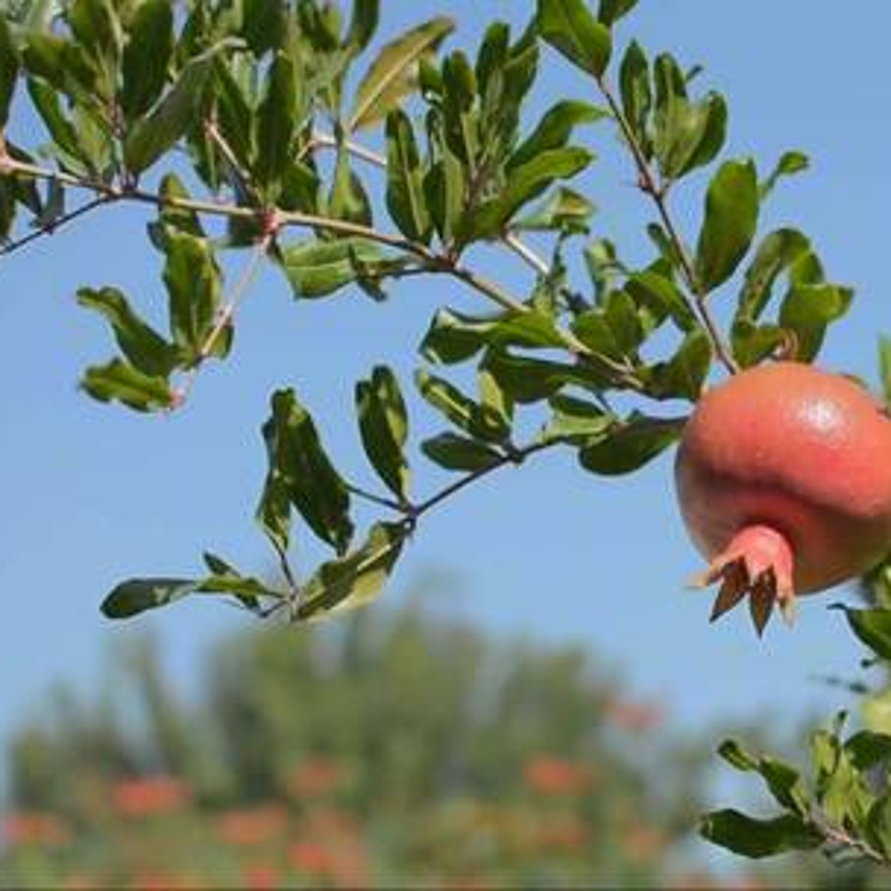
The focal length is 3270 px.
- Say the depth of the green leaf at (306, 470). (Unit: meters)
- 1.183 m
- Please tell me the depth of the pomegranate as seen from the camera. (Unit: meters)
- 1.067 m
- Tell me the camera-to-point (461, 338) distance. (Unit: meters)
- 1.174 m
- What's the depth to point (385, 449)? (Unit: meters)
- 1.195 m
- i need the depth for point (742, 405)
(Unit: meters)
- 1.079 m
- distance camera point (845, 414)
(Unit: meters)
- 1.083 m
